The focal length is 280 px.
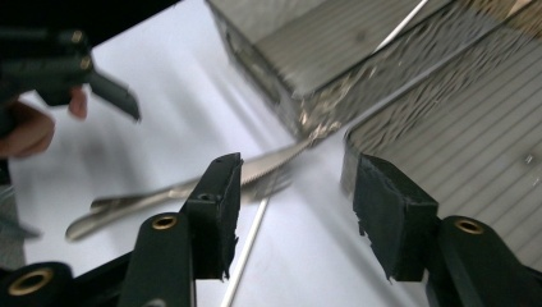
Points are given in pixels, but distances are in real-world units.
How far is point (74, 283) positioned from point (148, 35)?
1.231 ft

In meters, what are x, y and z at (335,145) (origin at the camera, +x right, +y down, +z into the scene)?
(0.058, -0.007, 0.247)

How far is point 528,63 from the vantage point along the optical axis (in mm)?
252

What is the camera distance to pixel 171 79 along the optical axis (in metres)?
0.32

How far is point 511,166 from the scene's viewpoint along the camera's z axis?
21.4 centimetres

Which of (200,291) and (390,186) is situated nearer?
(390,186)

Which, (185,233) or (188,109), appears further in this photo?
(188,109)

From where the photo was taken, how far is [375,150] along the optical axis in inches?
9.00

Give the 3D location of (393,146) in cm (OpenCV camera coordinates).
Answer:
(10.5, -0.6, 23.7)

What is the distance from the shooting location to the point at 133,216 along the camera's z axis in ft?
0.81

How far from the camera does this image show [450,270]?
58mm

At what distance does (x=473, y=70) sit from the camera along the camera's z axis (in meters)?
0.23

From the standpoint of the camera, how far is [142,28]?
14.59 inches

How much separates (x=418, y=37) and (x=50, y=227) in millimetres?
356

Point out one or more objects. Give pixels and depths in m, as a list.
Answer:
- knife (265, 164): 0.227 m
- stick (247, 251): 0.219 m

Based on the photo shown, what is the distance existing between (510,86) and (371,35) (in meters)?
0.14

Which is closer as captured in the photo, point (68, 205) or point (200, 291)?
point (200, 291)

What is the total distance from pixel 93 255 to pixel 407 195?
0.863 feet
